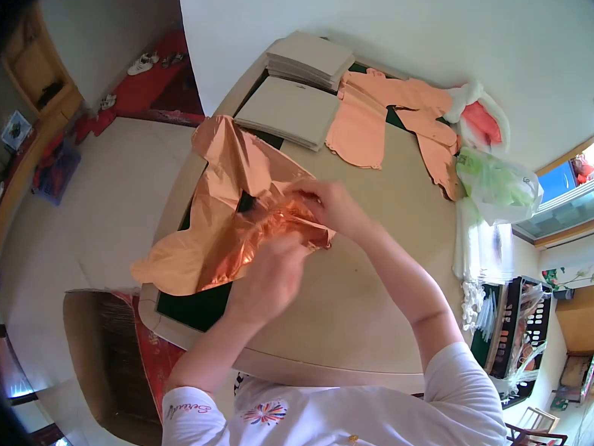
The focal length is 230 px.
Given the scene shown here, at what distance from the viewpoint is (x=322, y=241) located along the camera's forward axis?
0.437 meters

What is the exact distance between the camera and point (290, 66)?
19.87 inches

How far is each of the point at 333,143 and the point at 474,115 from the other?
57.1 cm

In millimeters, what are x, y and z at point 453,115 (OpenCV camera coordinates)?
(517, -365, 587)

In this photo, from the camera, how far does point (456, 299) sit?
0.444 metres

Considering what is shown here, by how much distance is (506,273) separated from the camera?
44.6 centimetres

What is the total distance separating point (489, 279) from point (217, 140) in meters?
0.762

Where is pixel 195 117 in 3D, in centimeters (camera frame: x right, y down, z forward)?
(-64.4, -65.3, 124.8)

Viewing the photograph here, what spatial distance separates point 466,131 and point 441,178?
25.3cm

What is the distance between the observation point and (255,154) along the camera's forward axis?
1.450ft

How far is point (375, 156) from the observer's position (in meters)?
0.506

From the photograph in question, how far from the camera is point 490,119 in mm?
553

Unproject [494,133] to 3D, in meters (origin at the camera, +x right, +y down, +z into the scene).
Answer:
(0.696, -0.324, 0.553)

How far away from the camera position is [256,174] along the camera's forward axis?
42.4cm

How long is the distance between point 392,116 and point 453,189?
0.270 meters

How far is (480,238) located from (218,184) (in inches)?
25.80

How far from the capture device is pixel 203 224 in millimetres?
422
